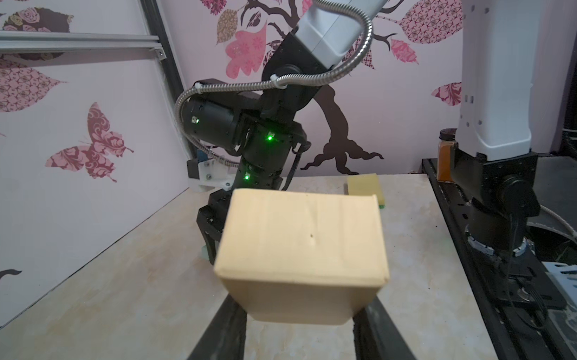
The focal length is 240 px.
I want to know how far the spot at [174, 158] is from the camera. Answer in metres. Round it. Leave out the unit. 0.80
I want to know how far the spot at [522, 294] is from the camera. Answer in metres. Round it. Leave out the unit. 0.28
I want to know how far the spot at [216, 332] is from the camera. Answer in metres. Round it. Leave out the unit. 0.07
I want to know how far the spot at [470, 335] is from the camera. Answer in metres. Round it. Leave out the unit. 0.27
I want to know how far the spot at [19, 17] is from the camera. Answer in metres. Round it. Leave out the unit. 0.45
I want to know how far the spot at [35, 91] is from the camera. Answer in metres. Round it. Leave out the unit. 0.49
